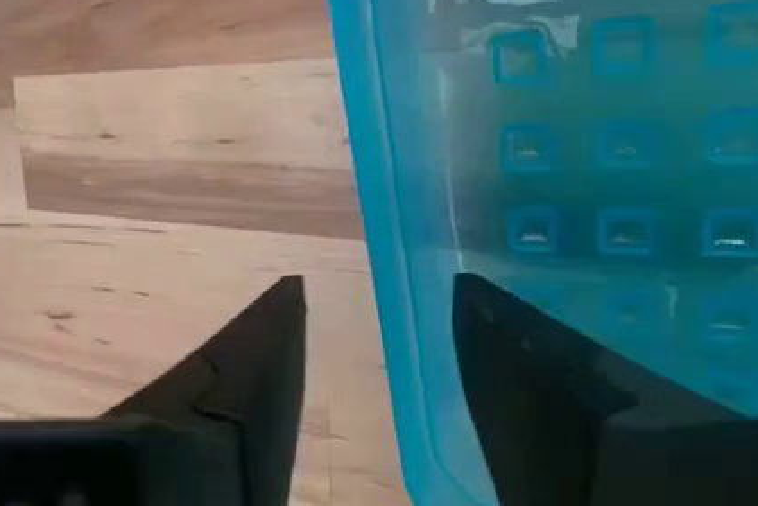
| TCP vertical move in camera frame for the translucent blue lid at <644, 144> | Up. |
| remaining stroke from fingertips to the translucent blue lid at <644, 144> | 0.5 inches. |
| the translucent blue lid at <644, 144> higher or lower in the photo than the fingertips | Higher. |
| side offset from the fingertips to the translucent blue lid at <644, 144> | 1.9 inches right. |
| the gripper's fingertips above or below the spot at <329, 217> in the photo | Below. |
